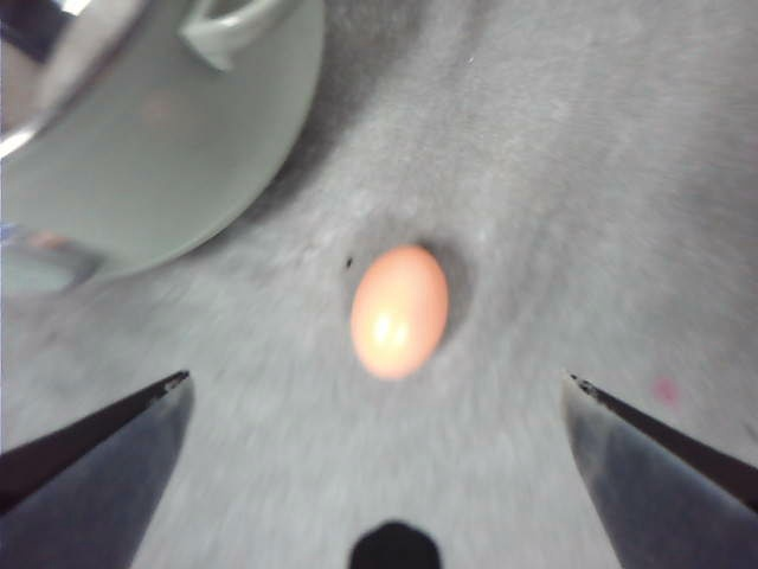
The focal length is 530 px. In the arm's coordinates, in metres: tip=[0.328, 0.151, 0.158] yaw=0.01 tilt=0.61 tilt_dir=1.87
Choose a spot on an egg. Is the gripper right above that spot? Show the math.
Egg: pixel (399, 311)
Going straight down, the gripper lands at: (443, 405)
Gap right in the picture ≈ -0.015 m
Gap up in the picture ≈ 0.040 m
Picture right, in the arm's axes = (cos(yaw), sin(yaw)) = (cos(0.01), sin(0.01)) = (1.000, 0.010)
Picture up, in the arm's axes = (-sin(yaw), cos(yaw)) = (-0.010, 1.000)
Move = gap right × picture right + gap up × picture up = -0.015 × (1.000, 0.010) + 0.040 × (-0.010, 1.000) = (-0.015, 0.040) m
New position = tip + move = (0.328, 0.151) + (-0.015, 0.040) = (0.313, 0.191) m
Distance to move = √((-0.015)² + 0.040²) = 0.043 m
Lined up (within 0.02 m)? 0.043 ≥ 0.02, so no
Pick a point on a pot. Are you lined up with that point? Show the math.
Pot: pixel (179, 142)
Going straight down, the gripper lands at: (443, 405)
Gap right in the picture ≈ -0.091 m
Gap up in the picture ≈ 0.097 m
Picture right, in the arm's axes = (cos(yaw), sin(yaw)) = (cos(0.01), sin(0.01)) = (1.000, 0.010)
Picture up, in the arm's axes = (-sin(yaw), cos(yaw)) = (-0.010, 1.000)
Move = gap right × picture right + gap up × picture up = -0.091 × (1.000, 0.010) + 0.097 × (-0.010, 1.000) = (-0.092, 0.096) m
New position = tip + move = (0.328, 0.151) + (-0.092, 0.096) = (0.236, 0.247) m
Distance to move = √((-0.092)² + 0.096²) = 0.133 m
Lined up (within 0.02 m)? 0.133 ≥ 0.02, so no
